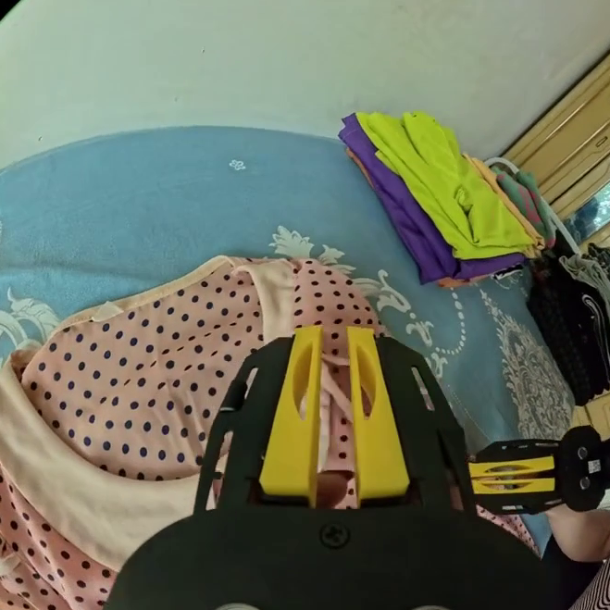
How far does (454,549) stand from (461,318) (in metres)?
0.415

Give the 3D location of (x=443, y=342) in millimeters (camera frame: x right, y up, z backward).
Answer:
(196, -50, -331)

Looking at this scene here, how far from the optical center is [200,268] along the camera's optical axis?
23.6cm

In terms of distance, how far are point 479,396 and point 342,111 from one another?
583 millimetres

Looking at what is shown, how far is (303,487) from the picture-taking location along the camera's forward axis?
5.7 cm

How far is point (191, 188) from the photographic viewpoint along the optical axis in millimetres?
288

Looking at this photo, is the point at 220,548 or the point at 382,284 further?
the point at 382,284

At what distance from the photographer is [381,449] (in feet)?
0.211

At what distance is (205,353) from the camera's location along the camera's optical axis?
20.2 centimetres

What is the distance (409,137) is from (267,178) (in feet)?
0.814

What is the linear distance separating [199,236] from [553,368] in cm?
82.4

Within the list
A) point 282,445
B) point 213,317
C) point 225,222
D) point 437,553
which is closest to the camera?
point 437,553

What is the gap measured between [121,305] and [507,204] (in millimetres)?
691

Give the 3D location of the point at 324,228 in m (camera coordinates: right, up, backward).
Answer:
(0.025, 0.104, -0.345)

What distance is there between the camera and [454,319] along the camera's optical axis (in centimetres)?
36.9

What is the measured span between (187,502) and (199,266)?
0.662 ft

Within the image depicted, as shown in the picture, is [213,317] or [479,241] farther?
[479,241]

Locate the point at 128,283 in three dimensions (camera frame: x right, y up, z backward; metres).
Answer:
(-0.159, 0.023, -0.206)

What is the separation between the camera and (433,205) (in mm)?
325

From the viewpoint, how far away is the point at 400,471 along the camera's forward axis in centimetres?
5.7

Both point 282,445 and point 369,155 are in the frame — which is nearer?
point 282,445

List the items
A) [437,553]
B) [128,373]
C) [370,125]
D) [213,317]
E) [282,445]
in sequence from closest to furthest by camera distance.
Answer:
[437,553], [282,445], [128,373], [213,317], [370,125]

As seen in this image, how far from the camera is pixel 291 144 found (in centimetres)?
42.9
